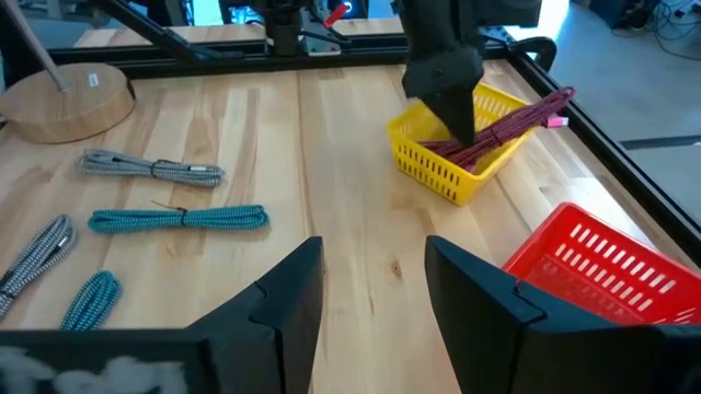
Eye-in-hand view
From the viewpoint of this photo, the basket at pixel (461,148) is 36.5 cm away.
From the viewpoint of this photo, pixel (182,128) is 44.5 cm away.
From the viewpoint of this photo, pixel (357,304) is 29.1 cm away.
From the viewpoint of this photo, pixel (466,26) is 26.8 cm away.
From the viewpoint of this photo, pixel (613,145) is 41.8 cm away.
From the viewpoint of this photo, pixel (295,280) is 7.5 cm away.
